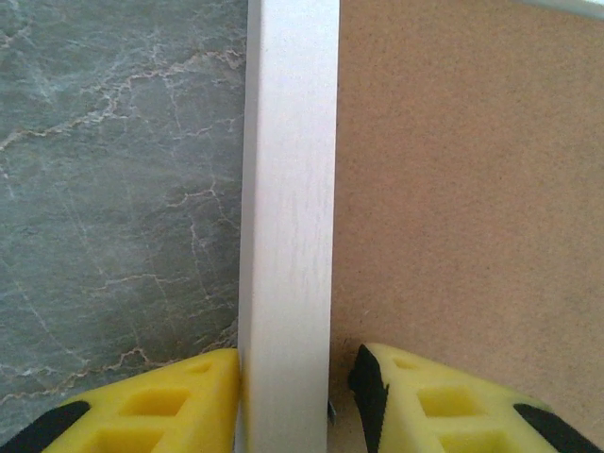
[request] Camera distance of the surface at (435, 310)?
[reply] about 112mm
[request] Which one is farther, camera-wise: the surface at (558, 383) or the surface at (29, 118)?
[reply] the surface at (558, 383)
[request] Tell me the distance from the viewpoint to the surface at (545, 39).
[reply] about 122mm
[request] I want to know how far the surface at (129, 403) is from the camera.
[reply] about 68mm
